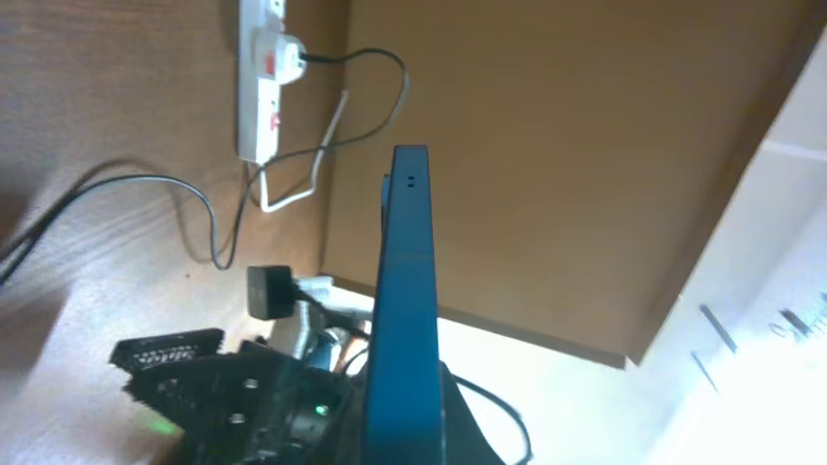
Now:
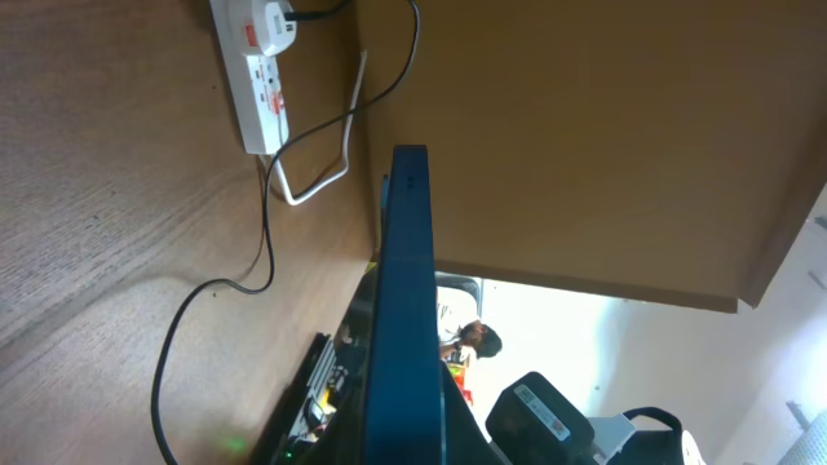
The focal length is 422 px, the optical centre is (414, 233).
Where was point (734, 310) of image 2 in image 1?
[623, 367]
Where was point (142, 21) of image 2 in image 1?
[190, 38]
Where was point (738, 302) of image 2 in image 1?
[626, 360]
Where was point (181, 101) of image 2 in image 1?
[201, 106]
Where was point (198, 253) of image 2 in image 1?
[183, 236]
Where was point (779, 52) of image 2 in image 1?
[670, 161]
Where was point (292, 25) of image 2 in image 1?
[302, 63]
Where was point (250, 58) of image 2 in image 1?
[261, 81]
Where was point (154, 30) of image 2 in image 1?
[196, 47]
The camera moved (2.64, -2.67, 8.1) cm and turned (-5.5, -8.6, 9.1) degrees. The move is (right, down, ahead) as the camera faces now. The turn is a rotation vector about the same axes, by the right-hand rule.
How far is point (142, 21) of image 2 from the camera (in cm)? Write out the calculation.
Match in image 1: (190, 38)
Lens distortion: small
With the camera's turn undone = (190, 38) rotated by (5.5, 8.6, -9.1) degrees = (228, 36)
Disparity in x = 228 - 142 = 86 px
Pixels from centre = 228 - 414 = -186 px
Depth = (focal length * move right - pixels from centre * move ahead) / disparity = (422 * 2.64 - (-186) * 8.1) / 86 = (1114.08 - (-1506.6)) / 86 = 2620.68 / 86 = 30.5 cm
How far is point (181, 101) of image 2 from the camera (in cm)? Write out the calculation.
Match in image 1: (201, 106)
Lens distortion: small
With the camera's turn undone = (201, 106) rotated by (5.5, 8.6, -9.1) degrees = (251, 100)
Disparity in x = 251 - 181 = 70 px
Pixels from centre = 251 - 414 = -163 px
Depth = (focal length * move right - pixels from centre * move ahead) / disparity = (422 * 2.64 - (-163) * 8.1) / 70 = (1114.08 - (-1320.3)) / 70 = 2434.38 / 70 = 34.8 cm
